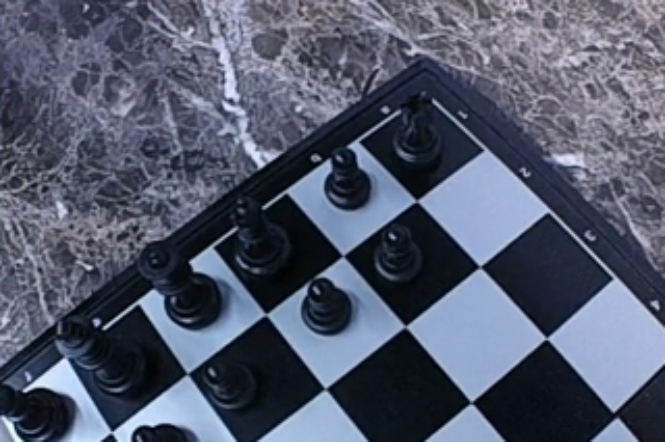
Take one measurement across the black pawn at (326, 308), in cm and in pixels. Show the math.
True size ≈ 1.6 cm
Endpoints: (304, 297), (351, 320)
Size in the image = √((351 - 304)² + (320 - 297)²) = 52 px
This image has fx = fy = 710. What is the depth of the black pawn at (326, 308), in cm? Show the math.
Distance from the camera = focal length × true size / size in the image = 710 × 1.6 / 52 = 21.8 cm
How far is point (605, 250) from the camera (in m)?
0.222
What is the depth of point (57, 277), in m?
0.265
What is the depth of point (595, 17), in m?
0.276
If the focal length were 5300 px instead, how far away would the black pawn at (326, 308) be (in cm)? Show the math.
Distance from the camera = focal length × true size / size in the image = 5300 × 1.6 / 52 = 163.1 cm
